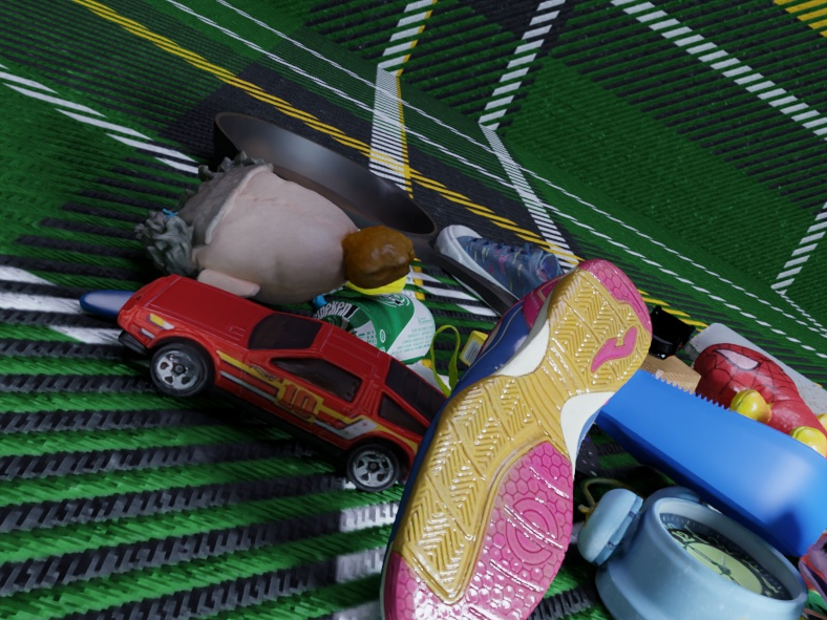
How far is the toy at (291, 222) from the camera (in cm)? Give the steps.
Endpoints: (153, 212), (382, 286)
Real span ≈ 15.6 cm
Span in pixels = sqrt((382 - 153)^2 + (286 - 212)^2) = 241 px
Focal length ≈ 960 px
Distance from the camera = focal length * real span / span in pixels = 960 * 15.6 / 241 = 62.1 cm
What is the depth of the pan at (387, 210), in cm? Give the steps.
Endpoints: (214, 134), (517, 297)
Real span ≈ 32.6 cm
Span in pixels = sqrt((517 - 214)^2 + (297 - 134)^2) = 344 px
Distance from the camera = focal length * real span / span in pixels = 960 * 32.6 / 344 = 91.0 cm
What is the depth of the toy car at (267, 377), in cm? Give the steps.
Endpoints: (126, 300), (419, 446)
Real span ≈ 17.7 cm
Span in pixels = sqrt((419 - 126)^2 + (446 - 300)^2) = 327 px
Distance from the camera = focal length * real span / span in pixels = 960 * 17.7 / 327 = 52.0 cm
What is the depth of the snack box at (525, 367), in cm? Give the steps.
Endpoints: (467, 342), (603, 403)
Real span ≈ 11.8 cm
Span in pixels = sqrt((603 - 467)^2 + (403 - 342)^2) = 149 px
Distance from the camera = focal length * real span / span in pixels = 960 * 11.8 / 149 = 76.0 cm
